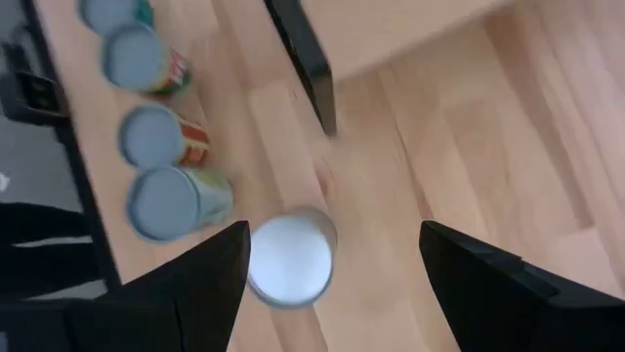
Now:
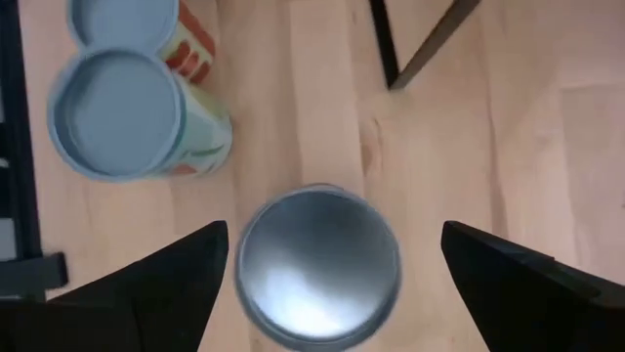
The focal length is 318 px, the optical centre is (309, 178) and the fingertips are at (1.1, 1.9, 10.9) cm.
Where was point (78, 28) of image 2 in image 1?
[128, 159]
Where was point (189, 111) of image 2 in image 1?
[201, 193]
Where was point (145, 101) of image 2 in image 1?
[175, 193]
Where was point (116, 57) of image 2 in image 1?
[152, 172]
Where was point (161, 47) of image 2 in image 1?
[175, 155]
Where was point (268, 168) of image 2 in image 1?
[261, 208]
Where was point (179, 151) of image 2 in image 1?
[201, 215]
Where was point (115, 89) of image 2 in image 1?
[157, 190]
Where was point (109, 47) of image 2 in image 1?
[148, 168]
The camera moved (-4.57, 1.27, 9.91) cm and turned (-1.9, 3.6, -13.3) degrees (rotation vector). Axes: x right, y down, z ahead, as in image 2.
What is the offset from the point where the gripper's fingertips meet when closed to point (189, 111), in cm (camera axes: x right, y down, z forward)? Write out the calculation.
Match in image 1: (201, 193)
Lens distortion: small
With the camera's turn undone = (201, 193) rotated by (1.9, -3.6, 13.3) degrees = (179, 155)
Parallax in y = 155 − 111 = 44 px
Pixels from centre = 155 − 178 = -23 px
Depth = (focal length × move down − pixels from centre × move ahead) / parallax = (318 × 1.27 − (-23) × 9.91) / 44 = (403.86 − (-227.93)) / 44 = 631.79 / 44 = 14.4 cm
Right of the camera = (x − centre x) × depth / focal length = (189 − 309) × 14.4 / 318 = -5.4 cm
Down from the camera = (y − centre y) × depth / focal length = (111 − 178) × 14.4 / 318 = -3.0 cm
Offset = (right, down, depth) − fingertips = (-5.4, -3.0, 14.4) − (1.1, 1.9, 10.9) = (-6.5, -4.9, 3.5) cm
Is that point where the fingertips would close? no
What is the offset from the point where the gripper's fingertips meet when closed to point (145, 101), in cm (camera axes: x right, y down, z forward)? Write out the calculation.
Match in image 1: (175, 193)
Lens distortion: small
With the camera's turn undone = (175, 193) rotated by (1.9, -3.6, 13.3) degrees = (152, 148)
Parallax in y = 148 − 101 = 47 px
Pixels from centre = 148 − 178 = -30 px
Depth = (focal length × move down − pixels from centre × move ahead) / parallax = (318 × 1.27 − (-30) × 9.91) / 47 = (403.86 − (-297.3)) / 47 = 701.16 / 47 = 14.9 cm
Right of the camera = (x − centre x) × depth / focal length = (145 − 309) × 14.9 / 318 = -7.7 cm
Down from the camera = (y − centre y) × depth / focal length = (101 − 178) × 14.9 / 318 = -3.6 cm
Offset = (right, down, depth) − fingertips = (-7.7, -3.6, 14.9) − (1.1, 1.9, 10.9) = (-8.8, -5.5, 4.0) cm
Is that point where the fingertips would close? no
